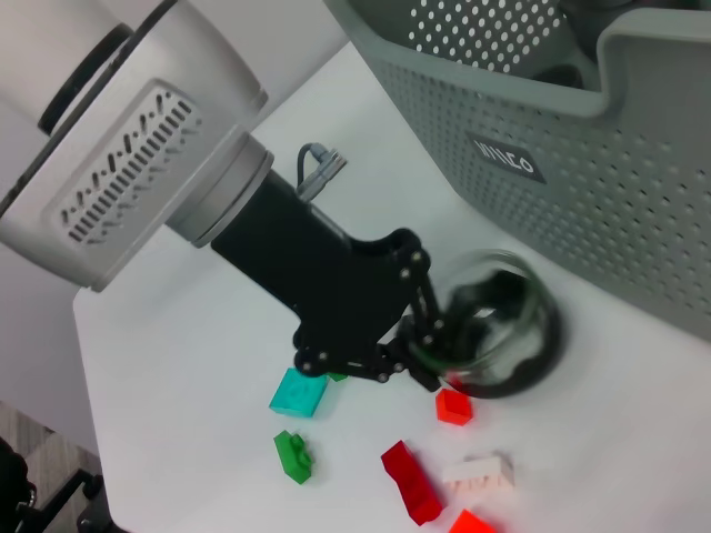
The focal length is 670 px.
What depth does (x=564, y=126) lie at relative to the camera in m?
0.254

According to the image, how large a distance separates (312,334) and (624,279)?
0.151 metres

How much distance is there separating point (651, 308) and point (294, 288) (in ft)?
0.570

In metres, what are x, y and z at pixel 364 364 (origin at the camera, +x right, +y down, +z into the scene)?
(0.001, 0.045, 0.322)

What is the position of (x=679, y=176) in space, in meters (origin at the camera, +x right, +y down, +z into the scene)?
(0.105, -0.031, 0.225)

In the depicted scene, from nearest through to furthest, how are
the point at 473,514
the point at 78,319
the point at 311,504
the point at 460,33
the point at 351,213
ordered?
the point at 473,514 → the point at 311,504 → the point at 460,33 → the point at 351,213 → the point at 78,319

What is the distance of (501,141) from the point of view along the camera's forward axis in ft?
1.024

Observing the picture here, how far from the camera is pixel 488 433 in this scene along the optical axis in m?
0.352

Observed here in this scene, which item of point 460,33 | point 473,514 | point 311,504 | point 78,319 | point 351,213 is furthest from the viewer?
point 78,319

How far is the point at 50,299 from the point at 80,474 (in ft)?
3.698

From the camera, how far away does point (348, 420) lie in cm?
41.5

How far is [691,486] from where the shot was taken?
0.280 metres

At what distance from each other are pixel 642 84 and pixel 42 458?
2284mm

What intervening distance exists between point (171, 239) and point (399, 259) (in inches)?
19.71

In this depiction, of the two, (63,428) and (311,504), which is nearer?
(311,504)

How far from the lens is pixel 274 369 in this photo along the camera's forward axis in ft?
1.607

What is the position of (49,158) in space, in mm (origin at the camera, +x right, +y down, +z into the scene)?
(-101, -36, 220)

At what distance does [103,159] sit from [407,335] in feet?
0.569

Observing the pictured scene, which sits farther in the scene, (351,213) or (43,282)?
(43,282)

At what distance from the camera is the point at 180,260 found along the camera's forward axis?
2.276 feet

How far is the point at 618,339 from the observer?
34.4 cm

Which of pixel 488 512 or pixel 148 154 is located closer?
pixel 148 154

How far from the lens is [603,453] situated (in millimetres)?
310
